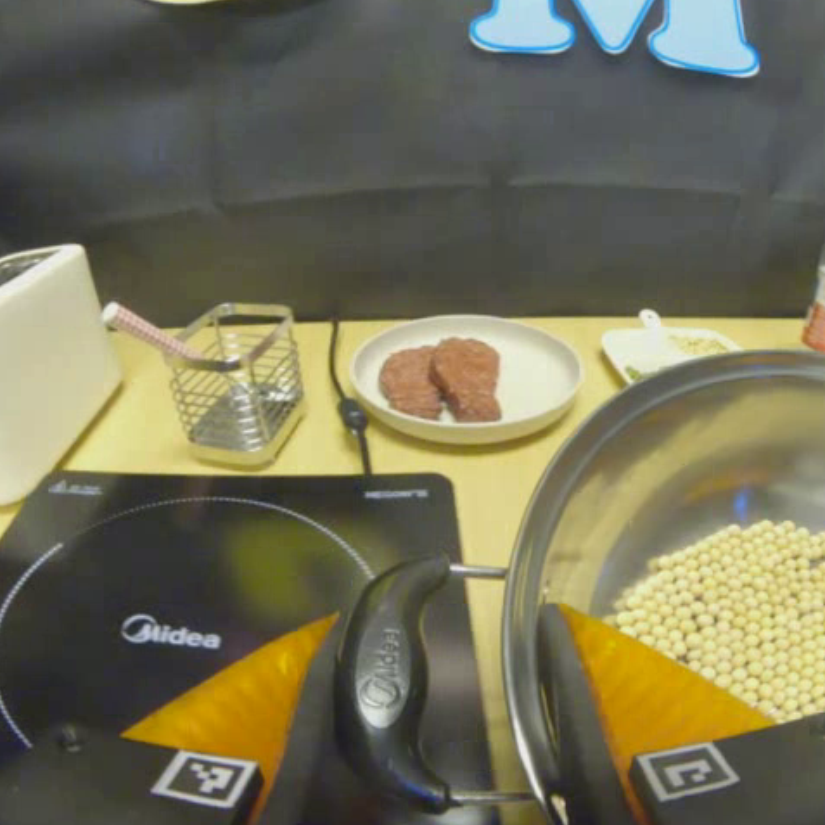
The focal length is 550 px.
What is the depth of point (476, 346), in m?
0.550
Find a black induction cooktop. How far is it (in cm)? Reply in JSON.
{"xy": [154, 573], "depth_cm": 25.4}
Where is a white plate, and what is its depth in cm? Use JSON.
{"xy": [540, 365], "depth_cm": 54.1}
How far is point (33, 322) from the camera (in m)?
0.367
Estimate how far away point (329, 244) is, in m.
0.613
